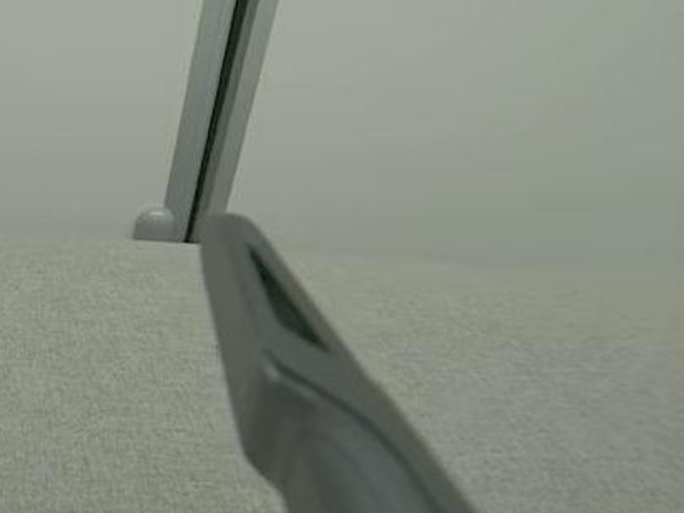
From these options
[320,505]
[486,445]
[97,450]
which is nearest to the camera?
[320,505]

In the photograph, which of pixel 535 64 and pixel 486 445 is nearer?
pixel 486 445

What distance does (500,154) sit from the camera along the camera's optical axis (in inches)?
34.96

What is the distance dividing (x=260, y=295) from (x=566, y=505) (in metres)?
0.28

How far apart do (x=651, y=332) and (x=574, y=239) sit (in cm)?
46.6

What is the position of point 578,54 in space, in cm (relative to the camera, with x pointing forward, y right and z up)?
(86.6, 21.5, 19.4)

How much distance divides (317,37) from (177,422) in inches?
20.43

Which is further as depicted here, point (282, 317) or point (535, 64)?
point (535, 64)

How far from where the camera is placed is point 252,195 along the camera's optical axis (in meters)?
0.81

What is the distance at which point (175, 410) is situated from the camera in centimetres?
31.6

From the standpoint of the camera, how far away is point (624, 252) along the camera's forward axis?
3.297 ft

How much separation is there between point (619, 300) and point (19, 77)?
47.4cm

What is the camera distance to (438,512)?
73 millimetres

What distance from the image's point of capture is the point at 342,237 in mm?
867

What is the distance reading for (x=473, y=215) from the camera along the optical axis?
2.992 ft

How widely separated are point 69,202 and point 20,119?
3.78 inches

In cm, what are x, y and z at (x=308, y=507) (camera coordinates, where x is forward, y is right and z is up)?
(7.8, -0.3, -2.2)

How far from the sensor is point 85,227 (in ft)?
2.47

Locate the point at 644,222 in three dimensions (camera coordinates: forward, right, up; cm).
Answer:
(99.5, 30.2, 3.9)

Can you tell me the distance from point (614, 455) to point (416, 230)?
0.53m

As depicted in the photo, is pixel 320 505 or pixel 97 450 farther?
pixel 97 450

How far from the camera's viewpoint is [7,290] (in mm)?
364

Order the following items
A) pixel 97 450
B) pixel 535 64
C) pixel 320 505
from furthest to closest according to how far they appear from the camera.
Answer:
pixel 535 64, pixel 97 450, pixel 320 505
